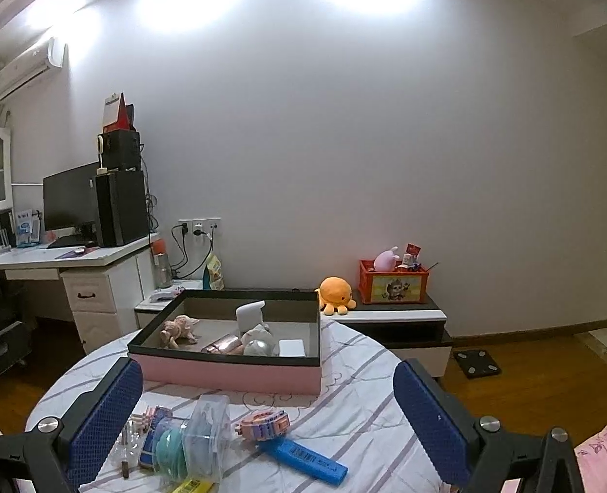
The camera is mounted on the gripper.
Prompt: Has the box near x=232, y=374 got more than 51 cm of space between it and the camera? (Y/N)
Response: N

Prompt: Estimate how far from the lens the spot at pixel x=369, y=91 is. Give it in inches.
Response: 54.6 in

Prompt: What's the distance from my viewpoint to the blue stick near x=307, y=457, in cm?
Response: 24.3 cm

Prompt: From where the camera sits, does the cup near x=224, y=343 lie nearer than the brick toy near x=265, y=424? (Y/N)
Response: N

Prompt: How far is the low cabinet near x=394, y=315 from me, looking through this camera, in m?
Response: 1.263 m

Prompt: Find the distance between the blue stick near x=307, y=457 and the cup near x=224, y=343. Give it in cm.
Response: 21.2 cm

